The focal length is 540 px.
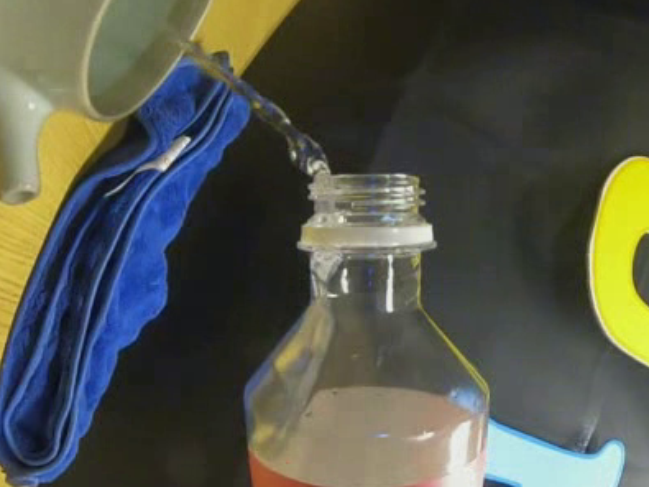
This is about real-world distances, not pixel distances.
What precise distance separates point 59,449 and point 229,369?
0.230 meters

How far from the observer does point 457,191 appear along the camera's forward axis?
0.579 m

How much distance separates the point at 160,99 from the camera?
31.9 centimetres

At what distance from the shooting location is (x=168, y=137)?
1.030 ft

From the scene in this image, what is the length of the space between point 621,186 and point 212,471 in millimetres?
645

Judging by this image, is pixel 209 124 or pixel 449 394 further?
pixel 209 124

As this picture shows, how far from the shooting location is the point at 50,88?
0.291 feet

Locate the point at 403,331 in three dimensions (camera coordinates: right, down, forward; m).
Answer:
(0.016, 0.020, 0.107)

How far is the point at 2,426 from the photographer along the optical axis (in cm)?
24.9

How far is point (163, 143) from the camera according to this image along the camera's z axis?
1.015 feet

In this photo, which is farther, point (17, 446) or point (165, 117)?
point (165, 117)

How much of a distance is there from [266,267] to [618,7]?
2.668ft

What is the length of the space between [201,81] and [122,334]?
0.209 metres

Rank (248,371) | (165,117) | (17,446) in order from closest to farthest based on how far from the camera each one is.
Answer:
(17,446) < (165,117) < (248,371)

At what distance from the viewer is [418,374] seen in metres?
0.102

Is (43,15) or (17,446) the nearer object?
(43,15)

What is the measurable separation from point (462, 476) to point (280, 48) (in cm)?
55.8

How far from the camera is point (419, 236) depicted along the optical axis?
4.25 inches

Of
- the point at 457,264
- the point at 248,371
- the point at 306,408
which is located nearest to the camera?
the point at 306,408

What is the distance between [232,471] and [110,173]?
0.339 m

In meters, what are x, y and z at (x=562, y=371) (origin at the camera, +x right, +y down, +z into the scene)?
(0.283, 0.167, 0.566)

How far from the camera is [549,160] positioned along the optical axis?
0.624 meters

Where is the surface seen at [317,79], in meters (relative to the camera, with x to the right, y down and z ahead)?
(-0.010, -0.206, 0.561)
